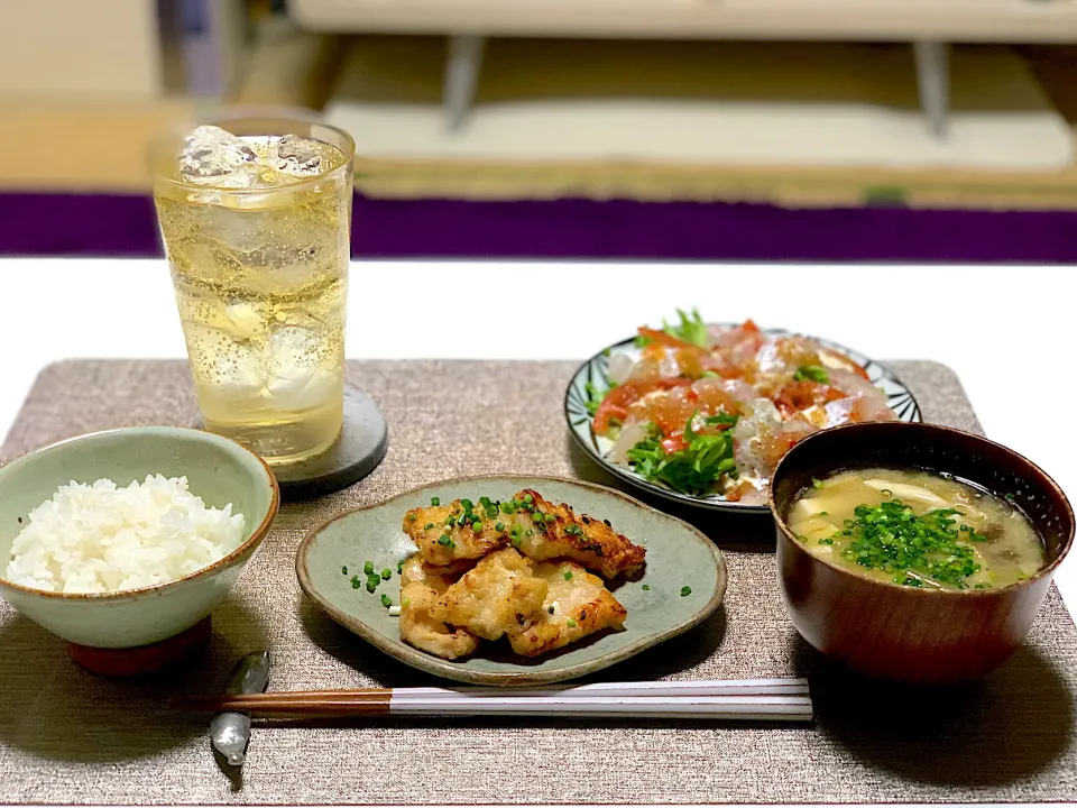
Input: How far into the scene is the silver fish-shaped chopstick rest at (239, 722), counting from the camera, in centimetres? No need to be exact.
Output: 69
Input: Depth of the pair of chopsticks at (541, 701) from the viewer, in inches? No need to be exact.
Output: 27
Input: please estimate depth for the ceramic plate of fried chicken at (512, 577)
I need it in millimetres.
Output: 715
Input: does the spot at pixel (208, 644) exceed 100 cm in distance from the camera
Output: nope
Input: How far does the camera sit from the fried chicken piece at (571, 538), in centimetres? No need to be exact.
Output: 74
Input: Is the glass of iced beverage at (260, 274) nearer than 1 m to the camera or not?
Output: yep
